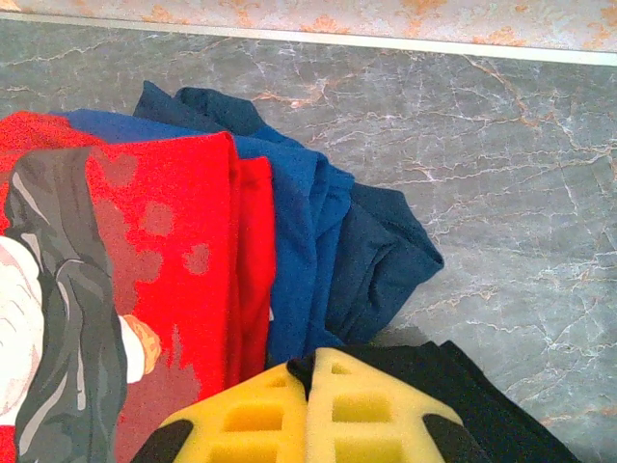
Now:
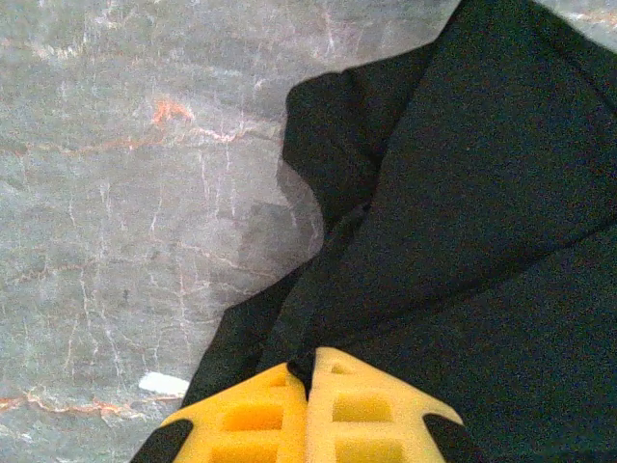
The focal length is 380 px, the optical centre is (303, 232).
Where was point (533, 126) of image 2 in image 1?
out of view
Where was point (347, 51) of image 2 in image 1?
out of view
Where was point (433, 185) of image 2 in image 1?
out of view
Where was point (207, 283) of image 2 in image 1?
out of view
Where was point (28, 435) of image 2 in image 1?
out of view
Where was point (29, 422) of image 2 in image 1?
out of view
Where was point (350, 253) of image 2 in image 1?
out of view
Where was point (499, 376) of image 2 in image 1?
out of view
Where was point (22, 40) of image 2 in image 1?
out of view
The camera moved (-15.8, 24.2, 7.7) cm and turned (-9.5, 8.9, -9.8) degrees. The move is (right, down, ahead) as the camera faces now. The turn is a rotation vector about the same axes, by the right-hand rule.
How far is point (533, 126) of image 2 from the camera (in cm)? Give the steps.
Match in image 1: out of view, so can't triangulate
Estimated depth ≈ 19.5 cm
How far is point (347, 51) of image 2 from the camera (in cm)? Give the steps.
Match in image 1: out of view, so can't triangulate
Estimated depth ≈ 19.2 cm
